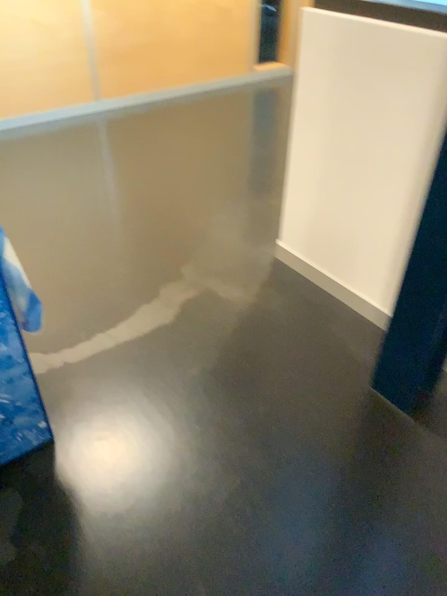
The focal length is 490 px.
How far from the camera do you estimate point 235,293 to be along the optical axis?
2215 mm

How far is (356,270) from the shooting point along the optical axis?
2051mm

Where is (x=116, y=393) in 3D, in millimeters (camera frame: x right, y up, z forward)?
(-372, -357, 1732)

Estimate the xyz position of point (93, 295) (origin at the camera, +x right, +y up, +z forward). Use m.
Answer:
(-0.57, -0.02, 2.17)

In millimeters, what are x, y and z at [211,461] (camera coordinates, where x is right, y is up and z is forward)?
(-33, -521, 1521)

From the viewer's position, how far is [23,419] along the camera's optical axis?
4.65 feet

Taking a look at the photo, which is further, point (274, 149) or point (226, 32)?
point (226, 32)

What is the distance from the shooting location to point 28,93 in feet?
12.2

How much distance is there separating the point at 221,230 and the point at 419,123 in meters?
1.28

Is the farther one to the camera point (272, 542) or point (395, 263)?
point (395, 263)

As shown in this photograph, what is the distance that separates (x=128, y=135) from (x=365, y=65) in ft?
8.26

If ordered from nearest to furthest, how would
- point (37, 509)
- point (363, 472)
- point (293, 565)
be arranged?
point (293, 565), point (37, 509), point (363, 472)

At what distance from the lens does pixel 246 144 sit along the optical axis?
12.1 feet

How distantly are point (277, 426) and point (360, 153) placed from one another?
103 cm

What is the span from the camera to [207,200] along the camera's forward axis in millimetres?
2959

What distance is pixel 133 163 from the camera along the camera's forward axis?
3396 mm

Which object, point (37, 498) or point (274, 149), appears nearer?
point (37, 498)

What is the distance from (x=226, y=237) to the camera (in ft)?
8.56

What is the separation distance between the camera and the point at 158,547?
1.30 metres

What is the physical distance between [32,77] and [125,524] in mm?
3437

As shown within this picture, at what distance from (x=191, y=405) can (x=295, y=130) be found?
1181 millimetres

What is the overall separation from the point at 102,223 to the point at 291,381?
1.47 meters

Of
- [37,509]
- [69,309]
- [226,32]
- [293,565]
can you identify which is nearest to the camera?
[293,565]
